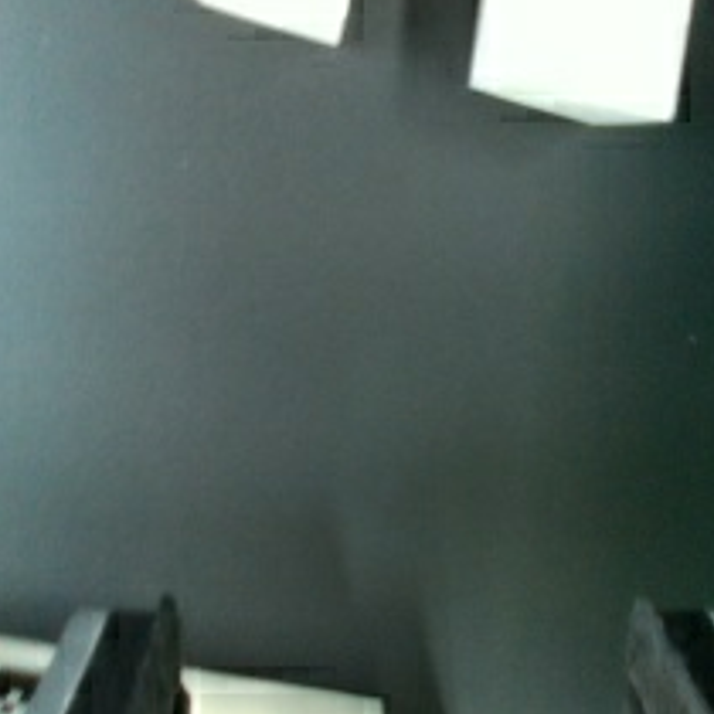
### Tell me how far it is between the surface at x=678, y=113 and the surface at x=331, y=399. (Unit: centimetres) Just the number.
9.3

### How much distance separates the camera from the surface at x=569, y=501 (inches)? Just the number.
5.5

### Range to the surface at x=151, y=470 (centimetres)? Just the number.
13.0

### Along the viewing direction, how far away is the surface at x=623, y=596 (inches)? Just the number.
5.7

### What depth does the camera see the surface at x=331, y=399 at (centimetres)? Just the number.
13.2

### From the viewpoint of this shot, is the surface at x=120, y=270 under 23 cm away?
yes

